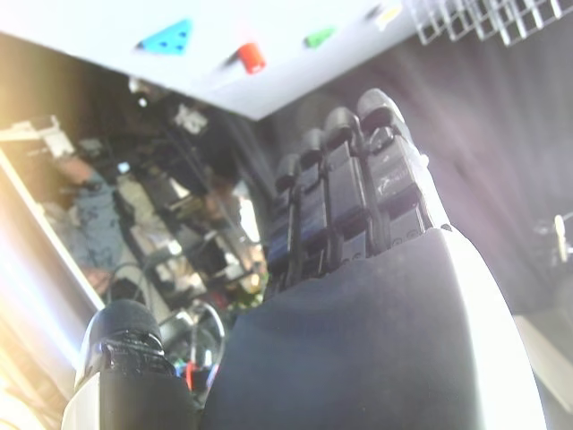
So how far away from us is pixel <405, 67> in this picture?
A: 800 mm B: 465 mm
A
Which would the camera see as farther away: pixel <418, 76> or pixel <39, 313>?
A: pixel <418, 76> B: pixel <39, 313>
A
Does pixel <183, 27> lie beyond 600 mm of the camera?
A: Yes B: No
B
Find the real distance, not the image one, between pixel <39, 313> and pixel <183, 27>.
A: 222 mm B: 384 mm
B
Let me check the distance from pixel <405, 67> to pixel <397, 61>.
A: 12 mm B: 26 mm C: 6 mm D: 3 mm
B
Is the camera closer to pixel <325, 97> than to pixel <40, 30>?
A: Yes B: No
B
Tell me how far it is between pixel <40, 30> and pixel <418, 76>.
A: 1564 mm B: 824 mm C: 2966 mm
B
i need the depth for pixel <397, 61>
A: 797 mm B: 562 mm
A
